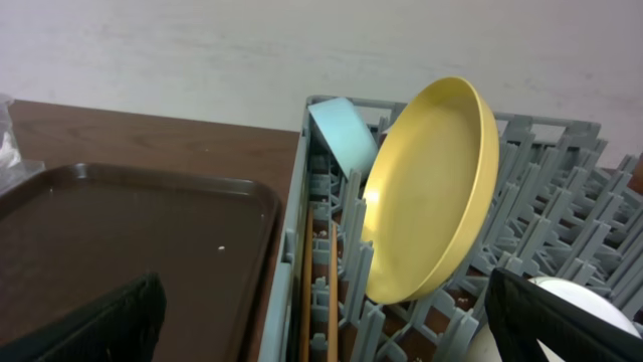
Operator: How far apart sideways are the gripper tips and the yellow plate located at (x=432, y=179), and in what direction? [mm] A rough figure will do. Tell me briefly.
Robot: 97 mm to the right, approximately.
Operator: Depth estimate for the yellow plate, please. [mm] A rough figure will do. Tell me briefly.
Robot: Roughly 281 mm from the viewpoint.
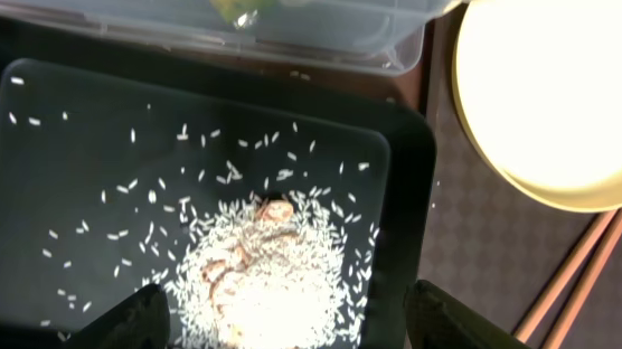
Operator: How far apart sideways are the gripper tips and the yellow plate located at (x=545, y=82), and in what direction? [mm] A rough figure will do. Tell me briefly.
Robot: 191 mm to the right, approximately.
Operator: Depth estimate for the yellow plate, please. [mm] A rough figure will do. Tell me briefly.
Robot: Roughly 261 mm from the viewpoint.
